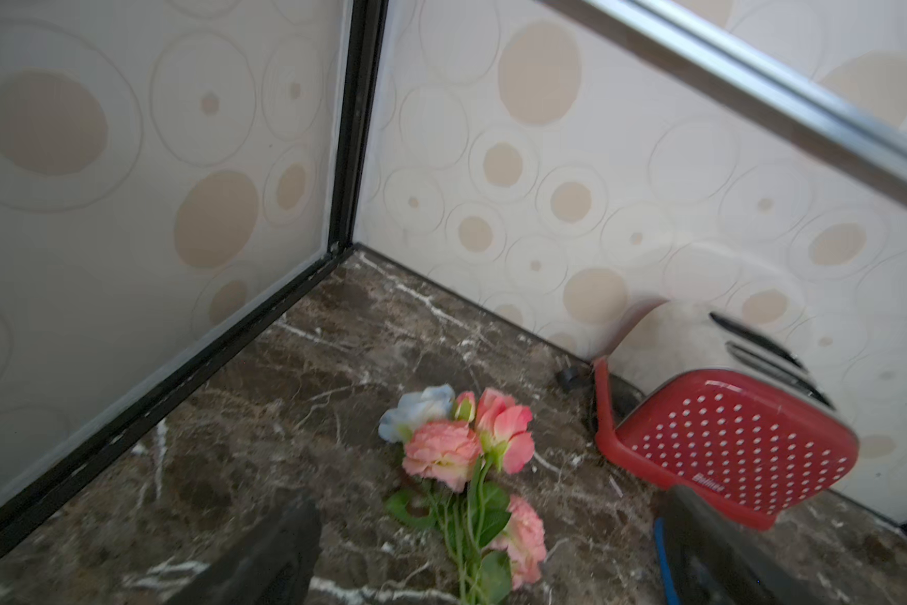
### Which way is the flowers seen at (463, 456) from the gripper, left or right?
left

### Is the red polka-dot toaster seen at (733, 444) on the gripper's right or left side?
right

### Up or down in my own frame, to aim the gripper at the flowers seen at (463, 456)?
down

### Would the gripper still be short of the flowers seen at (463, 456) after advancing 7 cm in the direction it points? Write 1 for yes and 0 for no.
1

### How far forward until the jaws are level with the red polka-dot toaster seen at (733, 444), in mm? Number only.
232

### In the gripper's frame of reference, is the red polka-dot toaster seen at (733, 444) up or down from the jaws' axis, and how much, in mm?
down: 227

